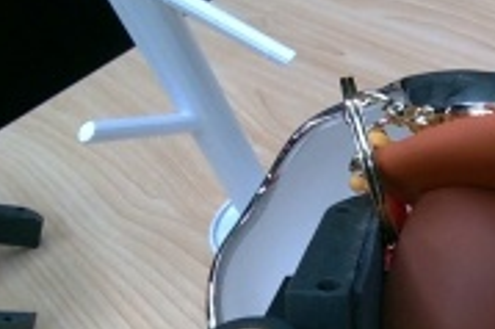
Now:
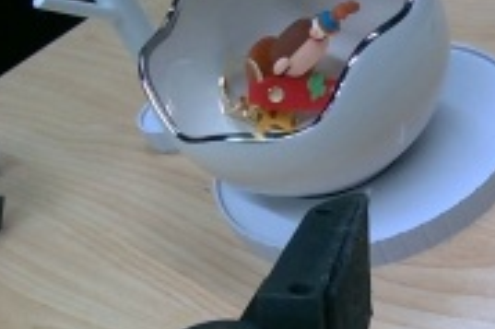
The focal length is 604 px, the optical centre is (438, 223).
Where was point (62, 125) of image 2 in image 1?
[124, 188]
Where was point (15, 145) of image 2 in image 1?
[69, 203]
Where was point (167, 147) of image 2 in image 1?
hidden
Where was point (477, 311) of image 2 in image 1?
out of view
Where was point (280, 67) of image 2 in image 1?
hidden
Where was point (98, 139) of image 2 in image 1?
[161, 226]
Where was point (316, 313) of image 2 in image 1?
on the gripper
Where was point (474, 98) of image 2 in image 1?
out of view
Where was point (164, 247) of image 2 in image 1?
out of view
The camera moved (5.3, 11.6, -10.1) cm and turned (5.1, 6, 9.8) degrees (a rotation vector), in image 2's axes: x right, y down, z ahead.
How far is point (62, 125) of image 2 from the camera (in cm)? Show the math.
Same point in image 1: (124, 188)
Lens distortion: small
With the camera's turn undone = (124, 188) rotated by (-5.1, -6, -9.8) degrees = (41, 304)
Disparity in y = 304 - 125 = 179 px
Pixels from centre = 304 - 223 = 81 px
Depth = (focal length · move down - pixels from centre · move ahead) / disparity = (604 · 11.6 - 81 · (-10.1)) / 179 = (7006.4 - (-818.1)) / 179 = 7824.5 / 179 = 43.7 cm
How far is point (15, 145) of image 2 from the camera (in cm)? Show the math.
Same point in image 1: (69, 203)
Lens distortion: too large to triangulate
Estimated depth ≈ 43.0 cm
